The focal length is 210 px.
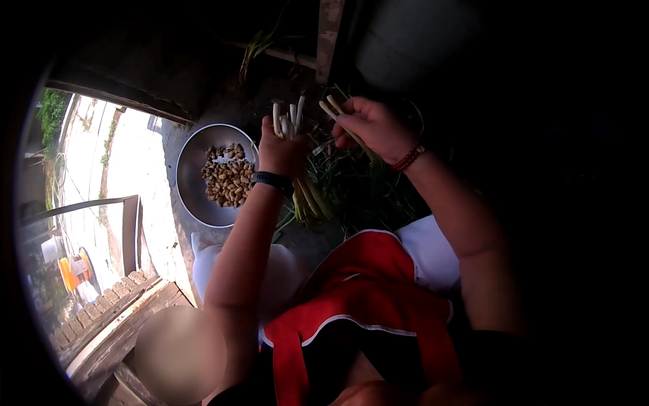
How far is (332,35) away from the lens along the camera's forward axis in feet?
1.018

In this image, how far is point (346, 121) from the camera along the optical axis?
27.4cm

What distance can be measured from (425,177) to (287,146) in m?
0.199

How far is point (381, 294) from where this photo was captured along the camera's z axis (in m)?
0.233

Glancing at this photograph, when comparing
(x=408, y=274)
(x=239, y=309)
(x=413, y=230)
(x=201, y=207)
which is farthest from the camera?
(x=201, y=207)

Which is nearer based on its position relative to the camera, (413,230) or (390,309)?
(390,309)

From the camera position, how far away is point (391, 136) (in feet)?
0.804

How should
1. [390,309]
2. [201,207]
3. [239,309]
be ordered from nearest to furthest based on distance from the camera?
[390,309] → [239,309] → [201,207]

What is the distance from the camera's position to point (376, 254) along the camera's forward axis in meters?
0.445

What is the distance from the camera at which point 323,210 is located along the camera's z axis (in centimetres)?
36.3

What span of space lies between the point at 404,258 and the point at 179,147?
80.6 cm

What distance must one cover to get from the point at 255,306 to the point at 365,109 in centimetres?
33.0

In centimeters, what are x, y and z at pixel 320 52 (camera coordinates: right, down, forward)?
(-3.7, -36.4, 39.2)

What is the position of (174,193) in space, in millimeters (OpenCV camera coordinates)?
(-601, -45, 595)

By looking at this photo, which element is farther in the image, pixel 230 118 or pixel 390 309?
pixel 230 118

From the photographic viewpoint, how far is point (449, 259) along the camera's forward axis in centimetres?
33.4

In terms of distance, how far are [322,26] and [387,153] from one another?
0.990 ft

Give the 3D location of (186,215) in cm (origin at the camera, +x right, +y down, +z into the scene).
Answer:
(-54.7, 3.5, 61.1)

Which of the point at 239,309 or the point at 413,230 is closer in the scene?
the point at 239,309

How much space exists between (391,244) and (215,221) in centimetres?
53.0

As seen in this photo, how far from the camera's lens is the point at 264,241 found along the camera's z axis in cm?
28.3

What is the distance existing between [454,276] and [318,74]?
24.14 inches

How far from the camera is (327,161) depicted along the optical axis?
61.3 centimetres
